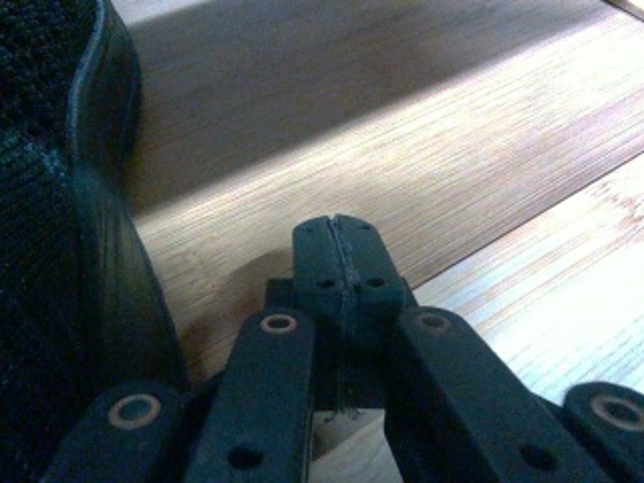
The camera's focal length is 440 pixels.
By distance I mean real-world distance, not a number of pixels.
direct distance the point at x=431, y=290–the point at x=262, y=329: 2.3 inches
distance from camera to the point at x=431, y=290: 4.5 inches
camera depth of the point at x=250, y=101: 6.0 inches
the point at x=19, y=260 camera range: 2.8 inches
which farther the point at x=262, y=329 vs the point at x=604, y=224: the point at x=604, y=224
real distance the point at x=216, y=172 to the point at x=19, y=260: 2.8 inches
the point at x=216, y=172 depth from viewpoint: 5.3 inches
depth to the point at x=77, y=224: 3.2 inches
